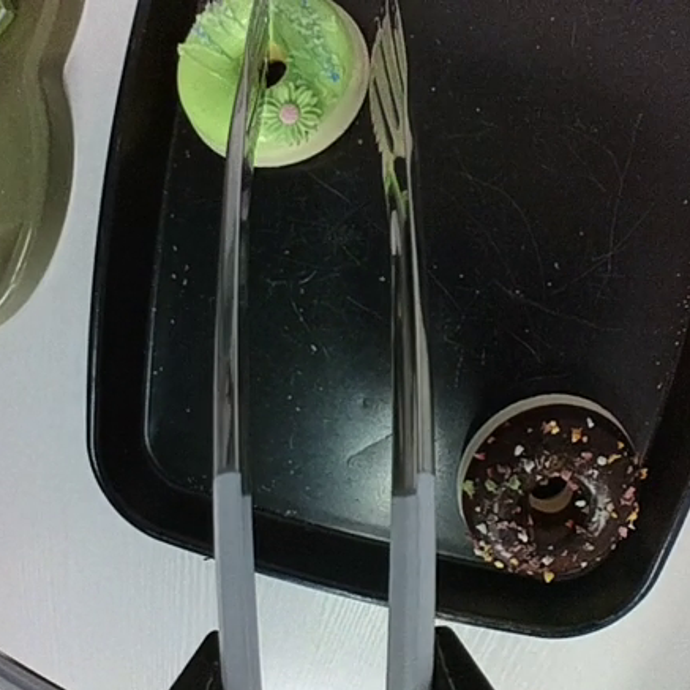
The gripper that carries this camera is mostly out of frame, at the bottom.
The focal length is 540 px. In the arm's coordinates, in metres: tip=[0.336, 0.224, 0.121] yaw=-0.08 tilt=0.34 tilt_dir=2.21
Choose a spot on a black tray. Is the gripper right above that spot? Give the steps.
Black tray: pixel (600, 135)
Going straight down, the gripper lands at: (397, 458)
Offset right in the picture ≈ 0.076 m
Offset up in the picture ≈ 0.121 m
Picture right, in the arm's axes = (cos(yaw), sin(yaw)) = (cos(-0.08), sin(-0.08)) = (0.997, -0.080)
Picture up, in the arm's axes = (-sin(yaw), cos(yaw)) = (0.080, 0.997)
Move = offset right * picture right + offset up * picture up = 0.076 * (0.997, -0.080) + 0.121 * (0.080, 0.997) = (0.085, 0.115) m
Goal = tip + move = (0.336, 0.224) + (0.085, 0.115) = (0.421, 0.339) m
Length of the move = sqrt(0.085^2 + 0.115^2) = 0.143 m
Lined up (within 0.02 m)? 0.143 >= 0.02, so no
